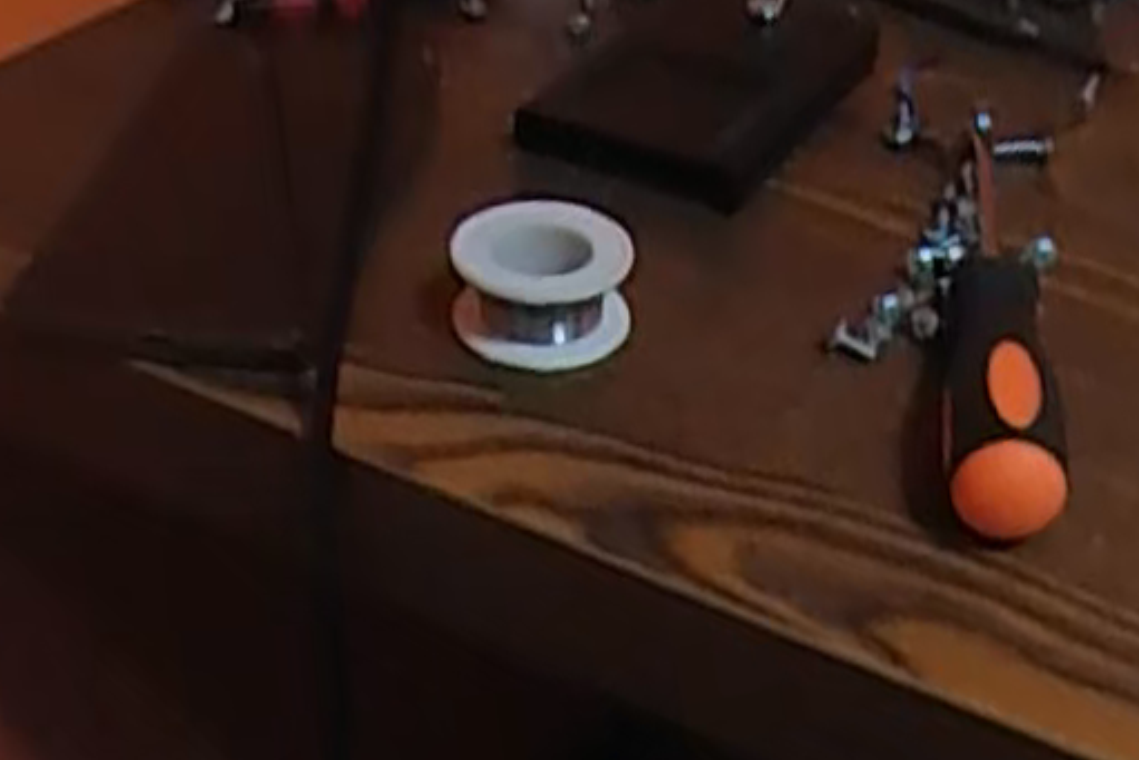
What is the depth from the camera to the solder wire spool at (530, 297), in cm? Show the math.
Edge pixels: (447, 260), (635, 260)
Actual size across the line of sight ≈ 4.7 cm
Apparent size = 635 - 447 = 188 px
Focal length ≈ 1640 px
Distance from the camera = focal length × actual size / apparent size = 1640 × 4.7 / 188 = 41.0 cm
